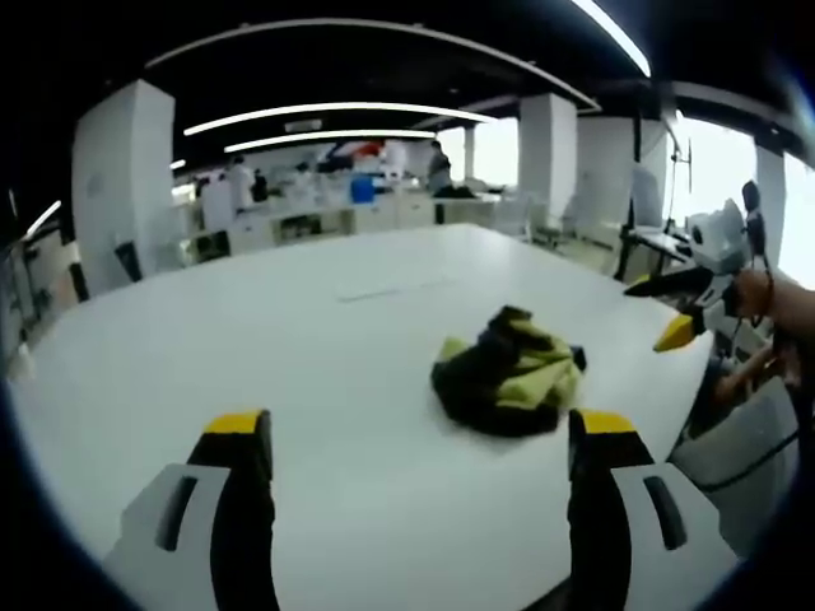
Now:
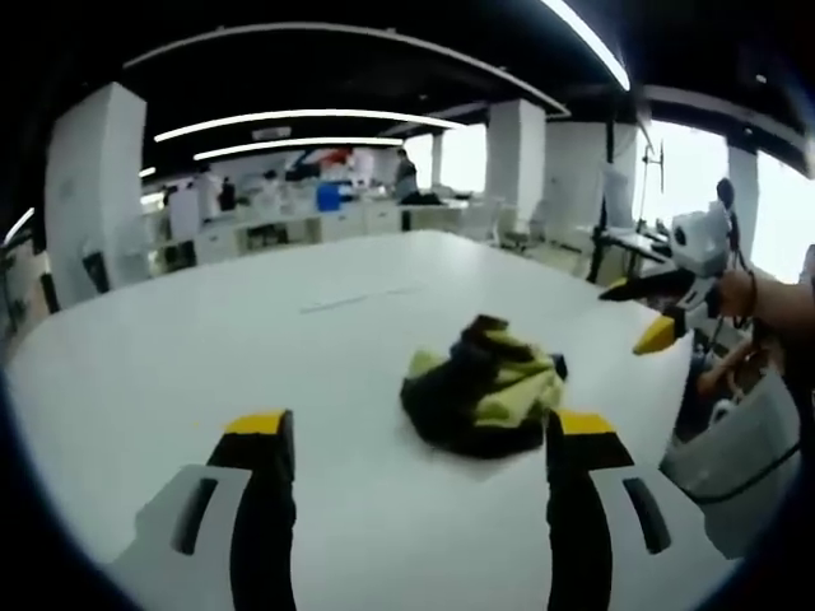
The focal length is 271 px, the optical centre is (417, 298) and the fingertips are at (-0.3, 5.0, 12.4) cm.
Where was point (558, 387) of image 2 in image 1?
[575, 376]
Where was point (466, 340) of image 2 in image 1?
[492, 329]
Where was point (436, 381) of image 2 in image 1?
[463, 365]
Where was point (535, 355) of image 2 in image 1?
[555, 345]
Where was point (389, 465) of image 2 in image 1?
[415, 443]
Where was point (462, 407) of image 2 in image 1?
[486, 389]
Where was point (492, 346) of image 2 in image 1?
[514, 335]
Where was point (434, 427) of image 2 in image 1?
[460, 407]
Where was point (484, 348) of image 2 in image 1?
[506, 336]
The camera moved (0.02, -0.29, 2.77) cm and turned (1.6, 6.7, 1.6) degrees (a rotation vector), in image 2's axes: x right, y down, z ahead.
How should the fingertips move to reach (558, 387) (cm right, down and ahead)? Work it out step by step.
Match in image 1: (575, 376)
Lens distortion: too large to triangulate
Depth ≈ 26.7 cm
Right of the camera ≈ 16.1 cm
Down from the camera ≈ 10.2 cm
Offset = (right, down, depth) − fingertips = (16.1, 10.2, 26.7) − (-0.3, 5.0, 12.4) = (16.4, 5.2, 14.3) cm
Between the fingers? no
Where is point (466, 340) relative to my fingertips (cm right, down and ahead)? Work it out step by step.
Match in image 1: (492, 329)
Lens distortion: small
With the camera's turn undone = (492, 329) rotated by (-1.6, -6.7, -1.6) degrees = (460, 334)
Shift in x = 460 − 466 = -6 px, too small to triangulate
Depth ≈ 29.0 cm
Right of the camera ≈ 5.4 cm
Down from the camera ≈ 4.6 cm
Offset = (right, down, depth) − fingertips = (5.4, 4.6, 29.0) − (-0.3, 5.0, 12.4) = (5.7, -0.4, 16.6) cm
Between the fingers? no
